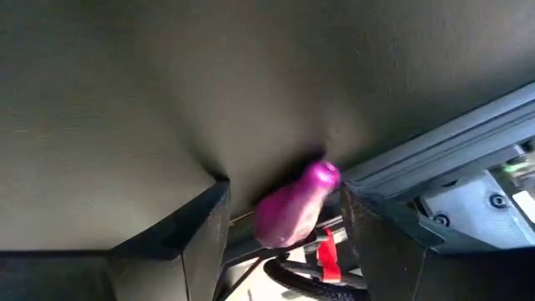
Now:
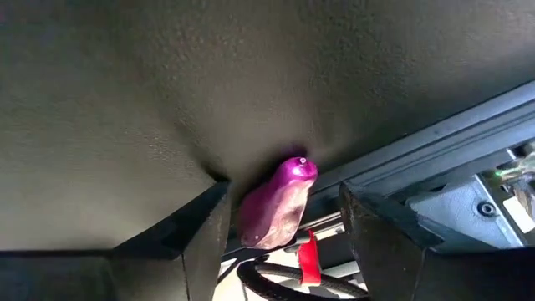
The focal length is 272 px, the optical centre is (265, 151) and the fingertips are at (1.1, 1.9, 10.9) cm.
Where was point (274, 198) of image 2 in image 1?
[298, 200]
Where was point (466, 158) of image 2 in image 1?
[476, 154]
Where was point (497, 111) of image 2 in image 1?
[503, 110]
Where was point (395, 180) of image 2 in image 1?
[409, 177]
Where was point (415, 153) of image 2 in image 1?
[428, 151]
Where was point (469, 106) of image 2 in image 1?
[478, 105]
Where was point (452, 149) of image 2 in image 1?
[463, 146]
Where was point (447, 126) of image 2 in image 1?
[458, 125]
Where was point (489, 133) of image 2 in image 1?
[497, 130]
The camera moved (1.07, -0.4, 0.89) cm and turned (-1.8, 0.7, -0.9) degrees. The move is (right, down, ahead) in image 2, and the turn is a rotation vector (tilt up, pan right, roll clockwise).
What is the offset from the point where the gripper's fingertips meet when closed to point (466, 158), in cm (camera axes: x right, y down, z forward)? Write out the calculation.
Same point in image 1: (476, 154)
Lens distortion: small
With the camera's turn undone = (476, 154) rotated by (1.8, -0.7, 0.9) degrees = (471, 149)
Shift in y = 149 − 158 = -9 px, too small to triangulate
Depth by eye ≈ 10.9 cm
Right of the camera = (x − centre x) × depth / focal length = (466 − 265) × 10.9 / 272 = 8.1 cm
Down from the camera = (y − centre y) × depth / focal length = (158 − 151) × 10.9 / 272 = 0.3 cm
From the fingertips = (right, down, depth) − fingertips = (8.1, 0.3, 10.9) − (1.1, 1.9, 10.9) = (7.0, -1.6, 0.0) cm
Between the fingers? no
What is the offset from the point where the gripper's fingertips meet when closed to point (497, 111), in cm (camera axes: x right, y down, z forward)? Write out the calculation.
Same point in image 1: (503, 110)
Lens distortion: small
With the camera's turn undone = (503, 110) rotated by (1.8, -0.7, 0.9) degrees = (499, 105)
Shift in y = 105 − 111 = -6 px, too small to triangulate
Depth by eye ≈ 10.5 cm
Right of the camera ≈ 9.1 cm
Down from the camera ≈ -1.6 cm
From the fingertips = (right, down, depth) − fingertips = (9.1, -1.6, 10.5) − (1.1, 1.9, 10.9) = (8.0, -3.5, -0.4) cm
Between the fingers? no
